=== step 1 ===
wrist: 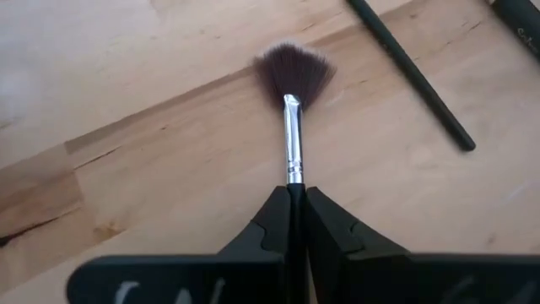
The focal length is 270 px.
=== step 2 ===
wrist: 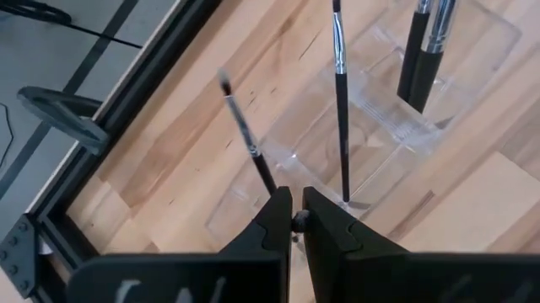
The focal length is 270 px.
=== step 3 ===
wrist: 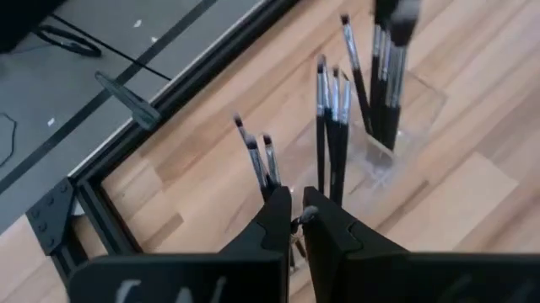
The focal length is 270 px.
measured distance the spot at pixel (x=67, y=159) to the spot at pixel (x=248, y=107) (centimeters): 155
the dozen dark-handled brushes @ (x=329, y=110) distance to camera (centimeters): 19
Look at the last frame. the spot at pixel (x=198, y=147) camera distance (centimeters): 31
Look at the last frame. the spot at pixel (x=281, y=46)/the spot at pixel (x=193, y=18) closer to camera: spot at pixel (x=281, y=46)
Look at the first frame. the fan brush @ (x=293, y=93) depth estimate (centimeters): 11
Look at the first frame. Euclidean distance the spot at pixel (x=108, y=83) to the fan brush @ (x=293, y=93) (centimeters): 8
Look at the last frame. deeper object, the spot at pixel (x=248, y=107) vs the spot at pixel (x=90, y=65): spot at pixel (x=90, y=65)
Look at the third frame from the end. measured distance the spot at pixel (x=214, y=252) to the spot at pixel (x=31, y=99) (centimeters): 10
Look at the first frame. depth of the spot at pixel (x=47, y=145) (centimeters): 10
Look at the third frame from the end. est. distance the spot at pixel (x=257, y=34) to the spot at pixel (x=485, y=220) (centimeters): 13
